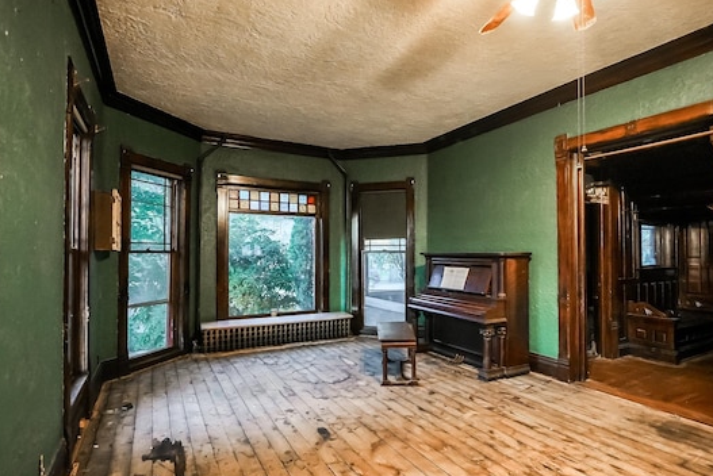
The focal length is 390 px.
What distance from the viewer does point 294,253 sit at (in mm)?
6090

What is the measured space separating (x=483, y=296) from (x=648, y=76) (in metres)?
2.43

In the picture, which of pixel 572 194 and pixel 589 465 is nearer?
pixel 589 465

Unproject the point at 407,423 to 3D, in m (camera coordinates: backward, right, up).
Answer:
(-2.91, 0.39, -1.39)

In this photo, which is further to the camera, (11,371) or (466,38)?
(466,38)

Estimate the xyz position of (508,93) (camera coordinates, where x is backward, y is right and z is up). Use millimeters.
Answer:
(-3982, 1580, 1494)

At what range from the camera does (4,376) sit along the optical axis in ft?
5.17

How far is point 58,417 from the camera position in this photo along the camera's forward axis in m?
2.28

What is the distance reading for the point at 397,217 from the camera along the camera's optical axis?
19.5 ft

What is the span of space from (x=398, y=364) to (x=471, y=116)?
307 centimetres

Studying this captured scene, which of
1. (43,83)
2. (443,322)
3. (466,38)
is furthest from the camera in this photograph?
(443,322)

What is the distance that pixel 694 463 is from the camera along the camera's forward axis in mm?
2234

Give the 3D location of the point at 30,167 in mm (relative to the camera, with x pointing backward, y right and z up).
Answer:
(-1838, -1441, 315)

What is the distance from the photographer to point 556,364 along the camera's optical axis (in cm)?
383

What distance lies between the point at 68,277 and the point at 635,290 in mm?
6010

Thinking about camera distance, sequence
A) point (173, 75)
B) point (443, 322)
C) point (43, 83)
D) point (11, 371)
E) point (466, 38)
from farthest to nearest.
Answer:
1. point (443, 322)
2. point (173, 75)
3. point (466, 38)
4. point (43, 83)
5. point (11, 371)

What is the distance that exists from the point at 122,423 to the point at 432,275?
3398 mm

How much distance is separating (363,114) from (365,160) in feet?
5.12

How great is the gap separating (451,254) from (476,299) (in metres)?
0.66

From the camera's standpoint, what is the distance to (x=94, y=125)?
339 cm

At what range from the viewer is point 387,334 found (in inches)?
155

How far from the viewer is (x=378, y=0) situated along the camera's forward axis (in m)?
2.52

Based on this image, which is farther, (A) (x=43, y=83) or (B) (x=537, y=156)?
(B) (x=537, y=156)
